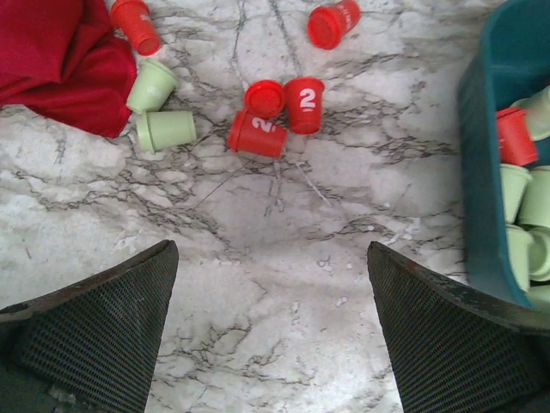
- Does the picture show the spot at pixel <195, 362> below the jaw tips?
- Yes.
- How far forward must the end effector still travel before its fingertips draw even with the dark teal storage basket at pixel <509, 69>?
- Roughly 0.200 m ahead of the tips.
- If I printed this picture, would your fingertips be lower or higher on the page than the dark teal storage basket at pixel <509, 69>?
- The fingertips are lower in the picture.
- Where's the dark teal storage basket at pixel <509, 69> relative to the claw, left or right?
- Right.
